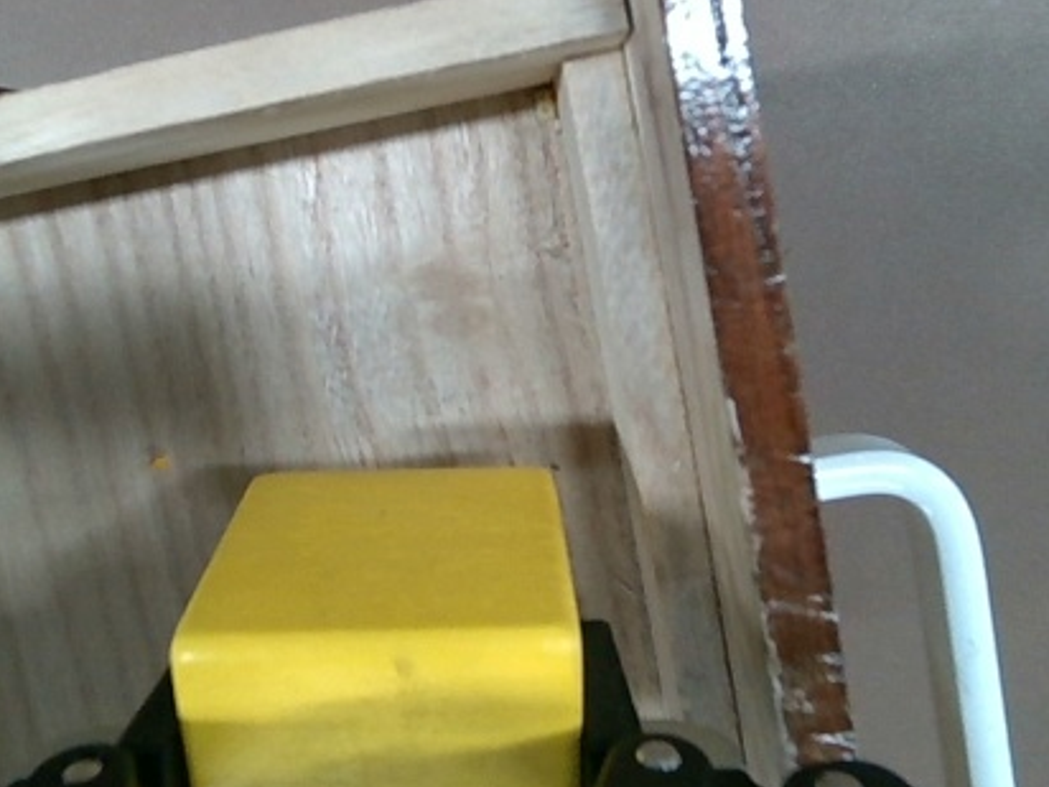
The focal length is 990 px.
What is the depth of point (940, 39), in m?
0.282
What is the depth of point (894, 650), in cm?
31.0
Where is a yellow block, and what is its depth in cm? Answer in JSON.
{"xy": [378, 660], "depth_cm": 12.0}
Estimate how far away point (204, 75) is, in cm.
13.7
